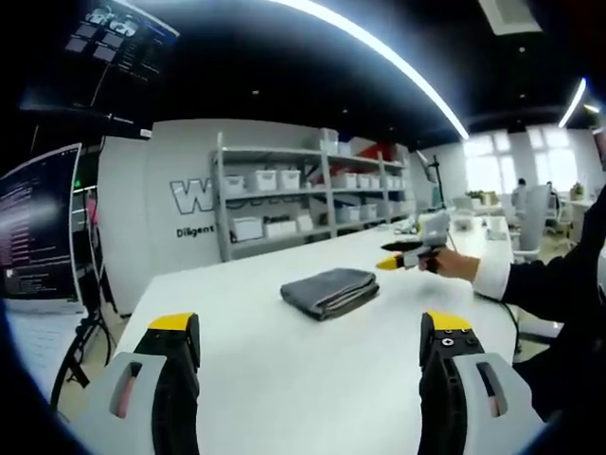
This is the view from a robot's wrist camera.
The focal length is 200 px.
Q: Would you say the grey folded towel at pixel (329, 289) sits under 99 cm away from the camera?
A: Yes.
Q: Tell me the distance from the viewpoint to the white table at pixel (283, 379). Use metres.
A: Around 0.218 m.
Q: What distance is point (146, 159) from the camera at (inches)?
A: Around 75.1 in.
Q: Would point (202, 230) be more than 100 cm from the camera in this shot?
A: Yes.
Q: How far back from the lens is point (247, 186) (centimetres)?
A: Around 244.5 cm.
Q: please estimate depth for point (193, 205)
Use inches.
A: Around 94.9 in.
